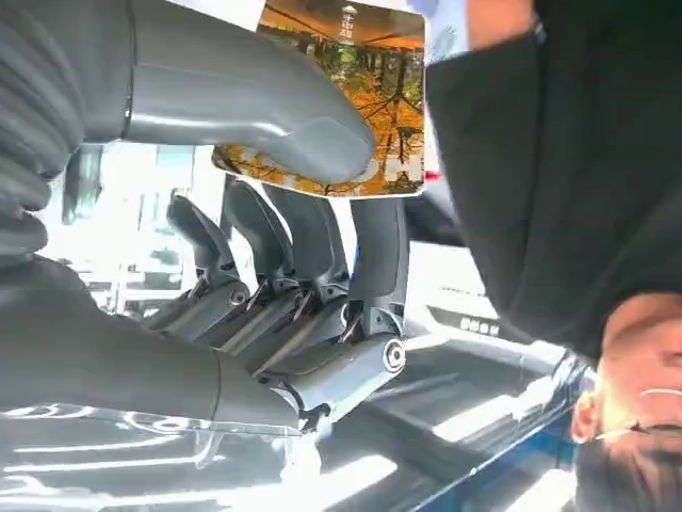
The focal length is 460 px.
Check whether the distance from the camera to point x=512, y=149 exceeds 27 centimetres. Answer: yes
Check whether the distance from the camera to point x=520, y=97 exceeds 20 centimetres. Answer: yes
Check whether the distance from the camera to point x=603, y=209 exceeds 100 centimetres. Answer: no
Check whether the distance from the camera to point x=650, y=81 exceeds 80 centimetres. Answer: no
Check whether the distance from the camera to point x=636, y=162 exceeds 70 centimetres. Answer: no
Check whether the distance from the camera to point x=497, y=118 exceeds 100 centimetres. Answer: no
